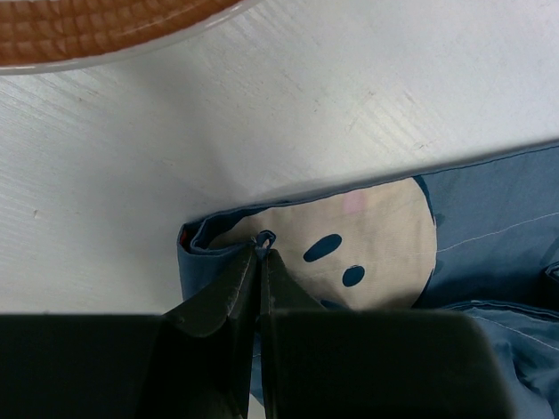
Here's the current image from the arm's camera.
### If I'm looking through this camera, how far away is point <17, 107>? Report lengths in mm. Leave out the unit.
100

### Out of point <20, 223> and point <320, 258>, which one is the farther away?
point <320, 258>

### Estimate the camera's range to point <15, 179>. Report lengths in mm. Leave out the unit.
111

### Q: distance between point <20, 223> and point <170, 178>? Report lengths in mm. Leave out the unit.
54

